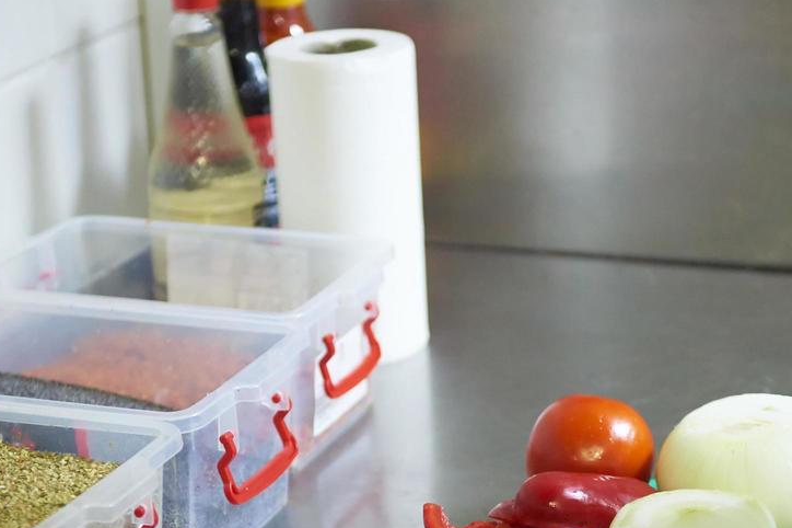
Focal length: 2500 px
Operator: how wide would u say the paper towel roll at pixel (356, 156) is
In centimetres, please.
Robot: Just about 10.0 cm.
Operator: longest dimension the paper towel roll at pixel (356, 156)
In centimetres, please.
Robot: Around 23.9 cm long.
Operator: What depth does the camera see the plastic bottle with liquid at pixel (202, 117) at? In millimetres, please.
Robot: I'd estimate 1788 mm.
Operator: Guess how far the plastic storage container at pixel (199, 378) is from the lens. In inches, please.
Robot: Close to 63.6 in.
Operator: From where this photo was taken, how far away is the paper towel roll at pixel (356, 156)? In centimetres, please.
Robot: Roughly 177.0 cm from the viewpoint.
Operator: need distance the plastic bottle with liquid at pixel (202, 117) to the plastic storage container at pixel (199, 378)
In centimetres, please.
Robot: roughly 25.9 cm
